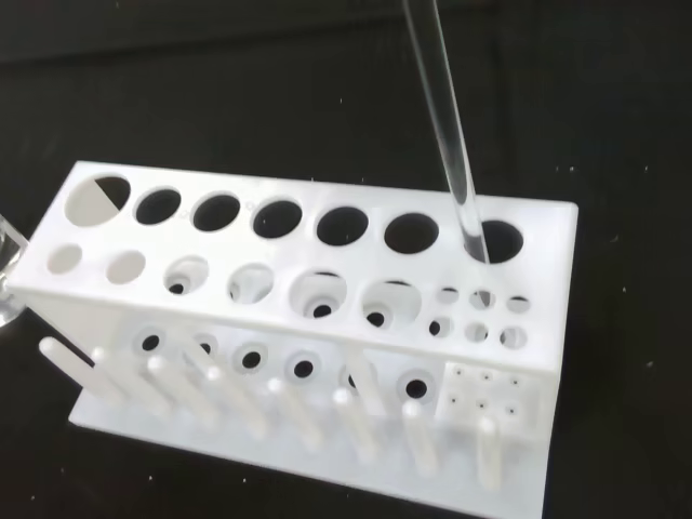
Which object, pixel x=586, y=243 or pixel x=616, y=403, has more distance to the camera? pixel x=586, y=243
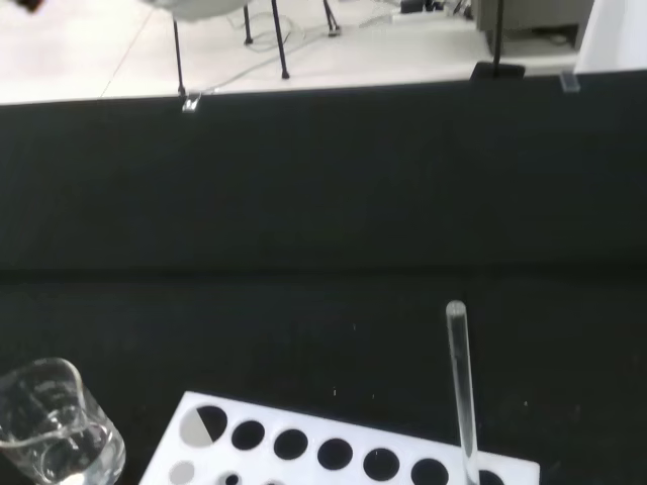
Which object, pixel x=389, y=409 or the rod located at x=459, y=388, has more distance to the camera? pixel x=389, y=409
